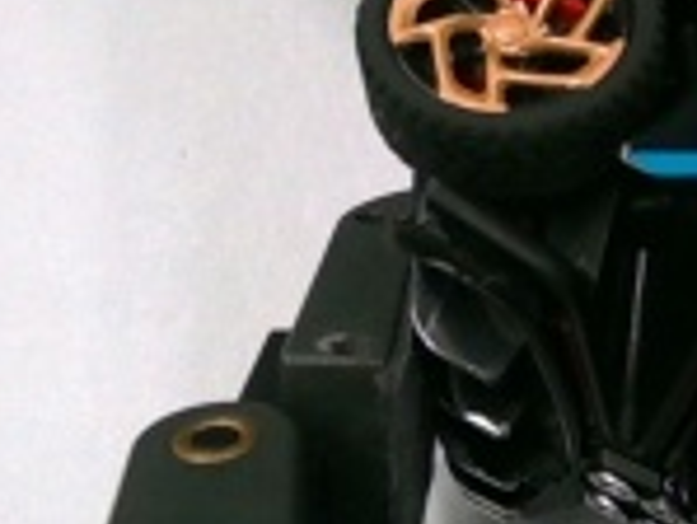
As far as I can tell, the orange-spoked wheel located at (512, 39) is 60 millimeters from the camera.
Weighing the black toy car located at (629, 339) against point (49, 320) for camera distance, the nearer is the black toy car located at (629, 339).
A straight line from the orange-spoked wheel located at (512, 39) to the black toy car located at (629, 339) would be 21 millimeters long.
Measured in 3D, the distance from point (63, 273) to point (226, 166) is 27 millimeters.
Measured from the camera, point (376, 348) is 65 millimeters away.
When point (53, 465) and point (498, 16) are compared by distance to the camera, the closer is point (498, 16).
